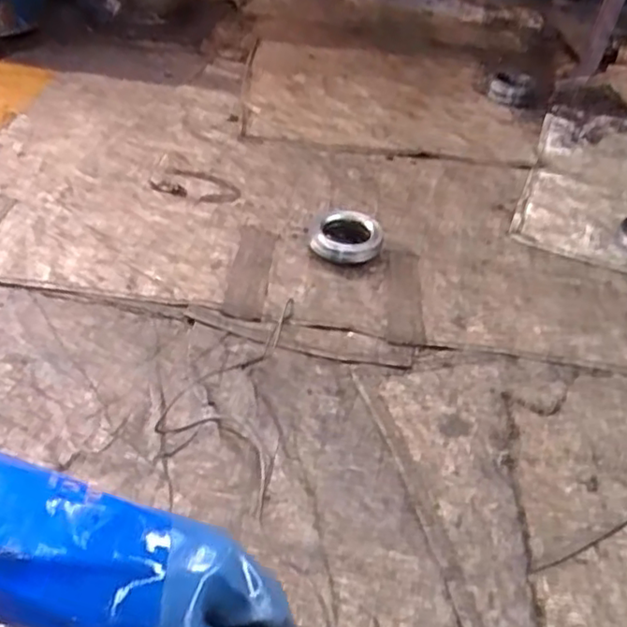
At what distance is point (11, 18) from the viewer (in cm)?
198.6

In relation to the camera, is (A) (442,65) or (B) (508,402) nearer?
(B) (508,402)

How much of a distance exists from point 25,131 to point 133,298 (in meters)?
0.76

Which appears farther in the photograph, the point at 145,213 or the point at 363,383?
the point at 145,213

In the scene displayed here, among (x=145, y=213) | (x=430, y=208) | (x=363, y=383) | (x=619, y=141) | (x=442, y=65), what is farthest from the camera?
(x=442, y=65)

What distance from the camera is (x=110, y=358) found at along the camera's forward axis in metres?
1.05

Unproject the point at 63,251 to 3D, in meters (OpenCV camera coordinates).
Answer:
(-0.489, -0.122, 1.253)

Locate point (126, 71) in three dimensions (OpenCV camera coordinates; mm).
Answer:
(-593, -768, 2035)

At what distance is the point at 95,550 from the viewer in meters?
0.31

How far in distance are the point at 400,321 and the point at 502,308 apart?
201mm

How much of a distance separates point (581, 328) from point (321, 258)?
526 mm

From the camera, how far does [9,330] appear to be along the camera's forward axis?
1.08 meters

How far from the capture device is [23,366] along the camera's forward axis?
39.86 inches

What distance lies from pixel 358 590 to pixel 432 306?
0.58 m

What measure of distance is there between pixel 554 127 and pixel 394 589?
1525 millimetres

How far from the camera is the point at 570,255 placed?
143.2 centimetres

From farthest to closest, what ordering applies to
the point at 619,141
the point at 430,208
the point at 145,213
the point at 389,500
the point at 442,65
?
the point at 442,65 > the point at 619,141 > the point at 430,208 > the point at 145,213 > the point at 389,500

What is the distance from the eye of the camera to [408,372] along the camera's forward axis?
109.5 centimetres

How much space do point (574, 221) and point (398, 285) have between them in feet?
1.88

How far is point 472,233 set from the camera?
1412mm

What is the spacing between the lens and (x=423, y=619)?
78.7cm

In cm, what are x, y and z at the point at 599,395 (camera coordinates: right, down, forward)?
(49.5, 14.2, 110.9)

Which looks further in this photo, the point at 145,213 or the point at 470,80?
the point at 470,80
